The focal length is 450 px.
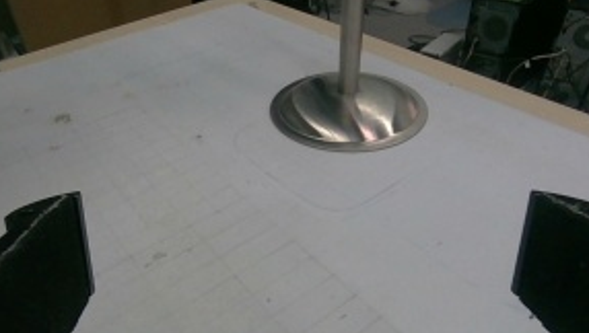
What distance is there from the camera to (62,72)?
1.754 ft

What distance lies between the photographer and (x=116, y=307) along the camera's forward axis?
0.26 meters

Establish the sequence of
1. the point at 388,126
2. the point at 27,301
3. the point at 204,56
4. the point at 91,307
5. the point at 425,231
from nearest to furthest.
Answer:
the point at 27,301
the point at 91,307
the point at 425,231
the point at 388,126
the point at 204,56

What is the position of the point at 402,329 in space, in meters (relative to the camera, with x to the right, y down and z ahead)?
(0.059, 0.090, 0.247)

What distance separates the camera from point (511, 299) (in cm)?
26.4

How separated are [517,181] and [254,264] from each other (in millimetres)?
208

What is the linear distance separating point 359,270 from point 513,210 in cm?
12.3

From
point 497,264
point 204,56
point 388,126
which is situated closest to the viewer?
point 497,264

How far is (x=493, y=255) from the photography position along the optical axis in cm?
29.0

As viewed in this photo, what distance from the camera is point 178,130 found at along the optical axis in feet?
1.38

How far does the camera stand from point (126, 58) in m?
0.56

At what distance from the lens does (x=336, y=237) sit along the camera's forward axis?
30.4cm

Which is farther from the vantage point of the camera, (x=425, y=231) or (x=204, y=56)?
(x=204, y=56)

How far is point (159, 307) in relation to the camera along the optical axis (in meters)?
0.26

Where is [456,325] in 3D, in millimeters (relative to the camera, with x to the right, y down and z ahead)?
(88, 88, 249)

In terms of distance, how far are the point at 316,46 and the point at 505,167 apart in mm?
289

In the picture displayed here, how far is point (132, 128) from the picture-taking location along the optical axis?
0.42m

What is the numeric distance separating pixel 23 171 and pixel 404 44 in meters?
2.07

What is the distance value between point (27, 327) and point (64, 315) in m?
0.01

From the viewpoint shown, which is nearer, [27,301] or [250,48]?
[27,301]

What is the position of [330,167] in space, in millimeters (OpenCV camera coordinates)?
(28, 1, 368)

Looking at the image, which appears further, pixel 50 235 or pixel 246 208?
pixel 246 208

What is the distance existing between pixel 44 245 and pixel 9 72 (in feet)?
1.92
